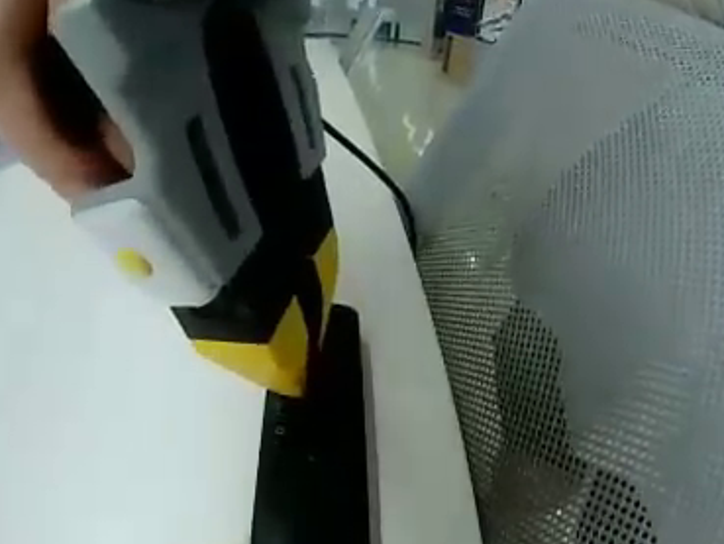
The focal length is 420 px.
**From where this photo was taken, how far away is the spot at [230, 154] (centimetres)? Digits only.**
8.7

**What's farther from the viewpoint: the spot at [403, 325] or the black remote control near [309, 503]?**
spot at [403, 325]

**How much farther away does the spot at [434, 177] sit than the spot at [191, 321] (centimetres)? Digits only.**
18.1

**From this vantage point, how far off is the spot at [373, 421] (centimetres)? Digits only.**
15.7

